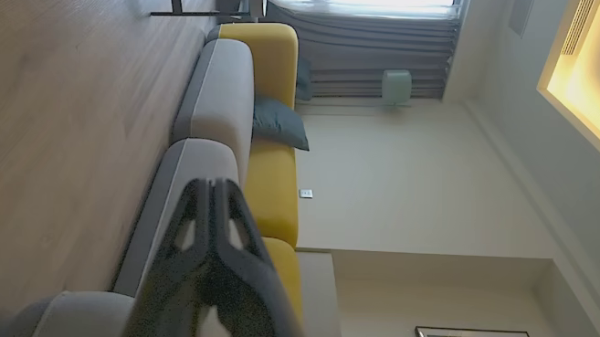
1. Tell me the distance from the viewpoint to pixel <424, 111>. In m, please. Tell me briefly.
Its depth is about 4.00 m.
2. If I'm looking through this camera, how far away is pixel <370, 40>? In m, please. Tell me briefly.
Its depth is about 3.78 m.
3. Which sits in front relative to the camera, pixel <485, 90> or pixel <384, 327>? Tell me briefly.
Closer: pixel <384, 327>
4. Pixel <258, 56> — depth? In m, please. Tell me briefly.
That's 2.99 m.
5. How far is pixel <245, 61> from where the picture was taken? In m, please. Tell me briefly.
Pixel <245, 61> sits about 2.63 m away.
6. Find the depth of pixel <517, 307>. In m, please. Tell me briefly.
2.98 m or so.
